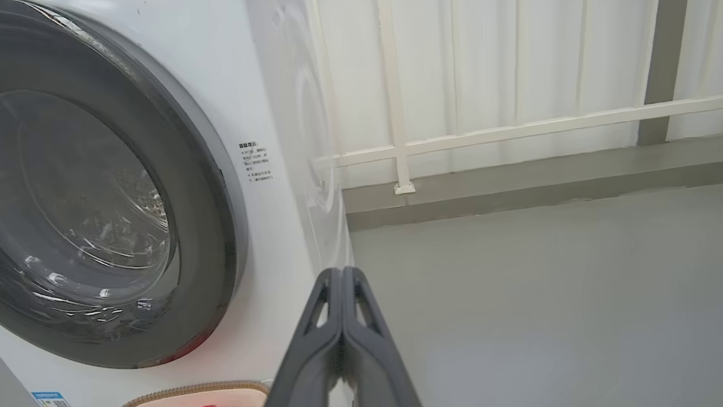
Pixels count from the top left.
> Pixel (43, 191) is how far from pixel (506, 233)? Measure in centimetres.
116.1cm
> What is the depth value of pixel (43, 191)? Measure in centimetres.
50.6cm
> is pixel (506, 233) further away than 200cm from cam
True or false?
False
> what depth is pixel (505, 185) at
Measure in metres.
1.361m
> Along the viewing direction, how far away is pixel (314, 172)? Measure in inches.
23.9in
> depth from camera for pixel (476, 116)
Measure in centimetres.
145.9cm
